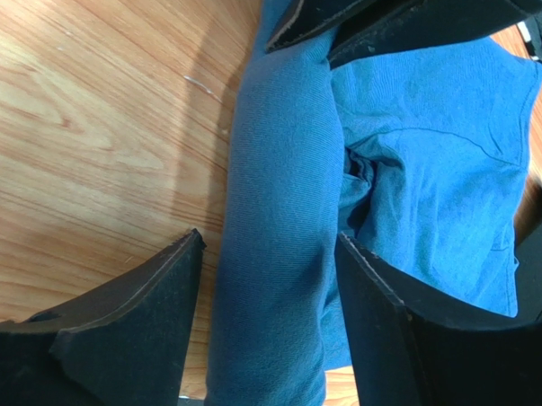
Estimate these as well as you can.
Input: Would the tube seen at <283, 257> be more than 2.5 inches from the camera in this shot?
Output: yes
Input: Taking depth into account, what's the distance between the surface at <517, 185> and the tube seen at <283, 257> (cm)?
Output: 27.6 centimetres
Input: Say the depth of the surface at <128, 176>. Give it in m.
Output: 0.137 metres
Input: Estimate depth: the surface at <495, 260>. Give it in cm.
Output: 32.2 centimetres
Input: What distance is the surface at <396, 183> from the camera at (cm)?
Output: 20.4 centimetres
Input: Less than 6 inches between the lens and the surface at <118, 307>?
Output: yes
